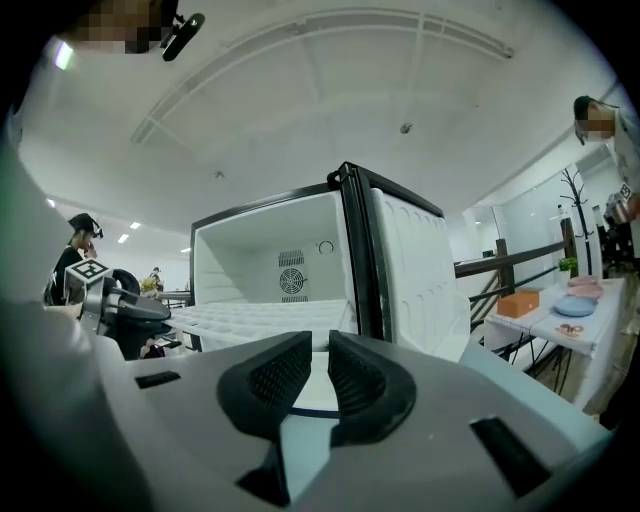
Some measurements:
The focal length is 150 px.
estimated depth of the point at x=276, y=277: 18.5 inches
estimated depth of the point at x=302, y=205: 11.0 inches
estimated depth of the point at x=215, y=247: 14.5 inches
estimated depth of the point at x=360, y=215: 8.1 inches
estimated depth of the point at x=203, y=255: 13.0 inches
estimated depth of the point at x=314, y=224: 14.0 inches
